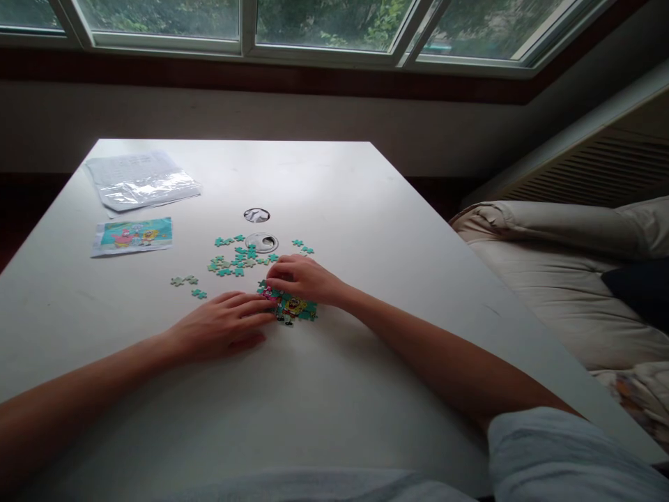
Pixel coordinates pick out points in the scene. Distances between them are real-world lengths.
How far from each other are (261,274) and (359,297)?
170 mm

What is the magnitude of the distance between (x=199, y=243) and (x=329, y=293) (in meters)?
0.276

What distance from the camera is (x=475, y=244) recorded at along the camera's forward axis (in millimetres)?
1425

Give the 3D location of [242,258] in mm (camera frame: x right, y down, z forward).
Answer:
(-172, 18, 387)

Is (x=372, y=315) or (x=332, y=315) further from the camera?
(x=332, y=315)

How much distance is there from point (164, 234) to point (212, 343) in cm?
30.2

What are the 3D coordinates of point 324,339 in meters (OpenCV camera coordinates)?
(-0.017, 0.175, 0.341)

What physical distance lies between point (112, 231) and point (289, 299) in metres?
0.400

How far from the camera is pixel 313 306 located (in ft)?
1.233

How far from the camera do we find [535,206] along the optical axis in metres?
1.358

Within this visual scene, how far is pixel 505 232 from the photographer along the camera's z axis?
4.518 feet

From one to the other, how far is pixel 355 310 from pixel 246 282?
0.600ft

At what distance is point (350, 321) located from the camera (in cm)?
38.1

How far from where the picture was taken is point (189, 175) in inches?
18.94

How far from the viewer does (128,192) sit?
0.384 meters

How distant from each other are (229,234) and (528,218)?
1384 mm

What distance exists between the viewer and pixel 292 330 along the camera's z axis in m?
0.334

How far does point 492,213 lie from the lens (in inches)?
54.11

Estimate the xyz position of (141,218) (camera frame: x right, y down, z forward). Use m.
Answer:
(-0.405, -0.095, 0.363)
